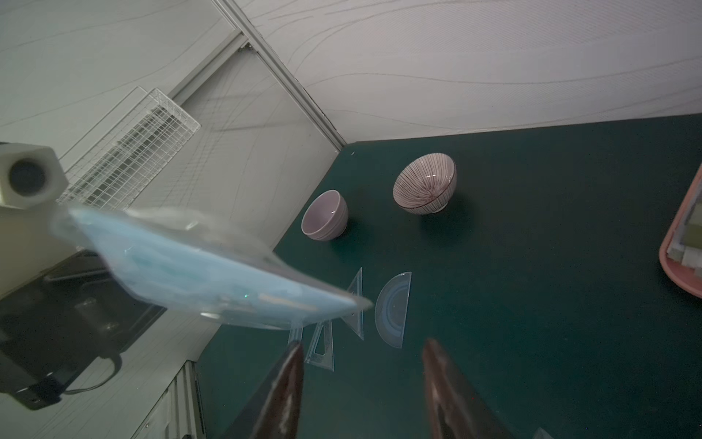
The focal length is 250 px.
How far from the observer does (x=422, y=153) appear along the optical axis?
566 mm

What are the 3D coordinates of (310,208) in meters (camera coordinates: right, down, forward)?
(-0.116, -0.012, 0.588)

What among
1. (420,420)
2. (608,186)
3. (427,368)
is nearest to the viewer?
(427,368)

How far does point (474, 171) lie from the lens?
0.45 meters

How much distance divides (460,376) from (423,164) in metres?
0.41

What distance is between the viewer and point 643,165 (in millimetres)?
295

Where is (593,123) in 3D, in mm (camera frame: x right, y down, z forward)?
(347, -125, 365)

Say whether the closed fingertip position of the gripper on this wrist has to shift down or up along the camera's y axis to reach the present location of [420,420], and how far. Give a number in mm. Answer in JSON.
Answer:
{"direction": "down", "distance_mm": 166}

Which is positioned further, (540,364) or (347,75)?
(347,75)

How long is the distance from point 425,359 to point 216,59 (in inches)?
29.54

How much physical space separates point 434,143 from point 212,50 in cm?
58.2

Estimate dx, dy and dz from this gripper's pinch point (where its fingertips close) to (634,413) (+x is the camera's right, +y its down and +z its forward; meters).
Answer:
(0.220, 0.100, 0.102)

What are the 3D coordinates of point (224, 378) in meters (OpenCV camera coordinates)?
(-0.285, 0.322, 0.517)

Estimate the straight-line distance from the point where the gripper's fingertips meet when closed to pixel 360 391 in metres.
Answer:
0.30

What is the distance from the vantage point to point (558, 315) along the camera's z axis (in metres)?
0.26

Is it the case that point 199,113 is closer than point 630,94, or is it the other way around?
point 630,94

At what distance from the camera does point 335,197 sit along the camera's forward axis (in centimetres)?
56.4

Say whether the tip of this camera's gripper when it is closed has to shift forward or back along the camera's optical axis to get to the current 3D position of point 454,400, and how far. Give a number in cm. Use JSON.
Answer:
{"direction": "back", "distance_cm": 2.9}

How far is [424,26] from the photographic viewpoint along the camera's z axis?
422 mm

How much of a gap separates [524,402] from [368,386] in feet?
0.59

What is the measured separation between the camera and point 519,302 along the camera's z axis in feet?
0.94

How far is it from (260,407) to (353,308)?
0.174 feet

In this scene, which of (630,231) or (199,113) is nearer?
(630,231)

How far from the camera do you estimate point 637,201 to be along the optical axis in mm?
277

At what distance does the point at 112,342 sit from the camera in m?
0.16

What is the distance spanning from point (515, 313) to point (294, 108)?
71.0cm

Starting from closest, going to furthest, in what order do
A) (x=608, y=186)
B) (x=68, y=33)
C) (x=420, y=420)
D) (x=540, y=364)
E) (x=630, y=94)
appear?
(x=540, y=364), (x=420, y=420), (x=608, y=186), (x=630, y=94), (x=68, y=33)
